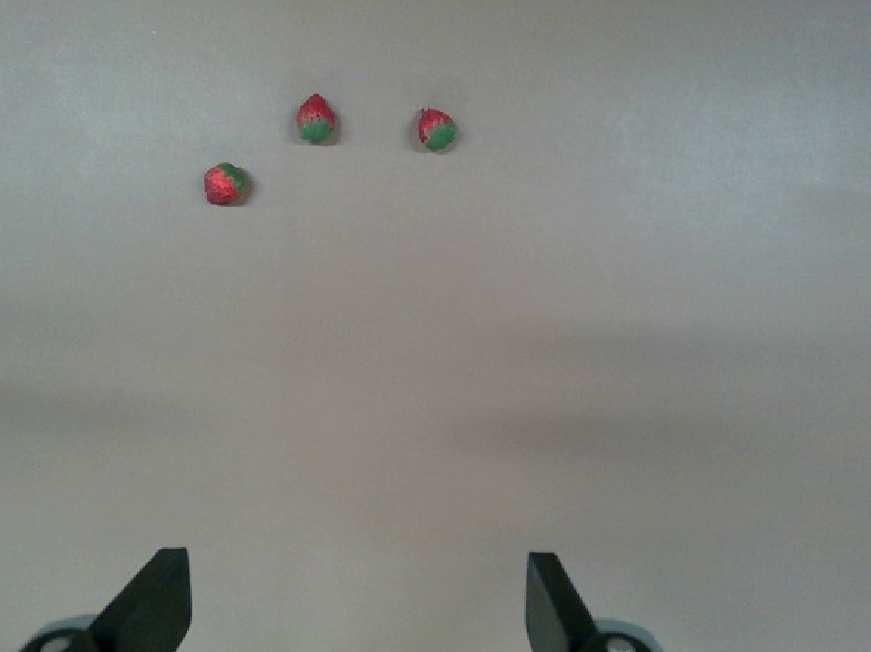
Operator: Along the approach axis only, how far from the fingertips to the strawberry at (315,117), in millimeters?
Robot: 333 millimeters
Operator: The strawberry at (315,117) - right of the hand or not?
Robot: Nope
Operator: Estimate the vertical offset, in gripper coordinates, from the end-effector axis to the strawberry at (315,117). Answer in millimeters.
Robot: Up: 220 millimeters
